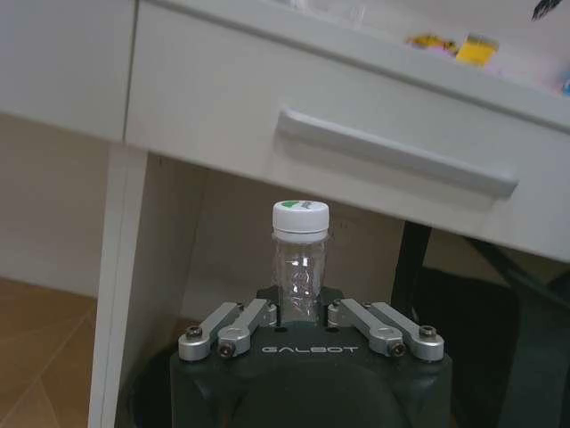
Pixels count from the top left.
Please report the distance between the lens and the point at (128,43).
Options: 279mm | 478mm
279mm

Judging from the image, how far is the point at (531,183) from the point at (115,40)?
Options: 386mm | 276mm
386mm

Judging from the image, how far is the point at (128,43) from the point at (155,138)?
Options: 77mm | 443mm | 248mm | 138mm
77mm

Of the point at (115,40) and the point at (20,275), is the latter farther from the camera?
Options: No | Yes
Yes

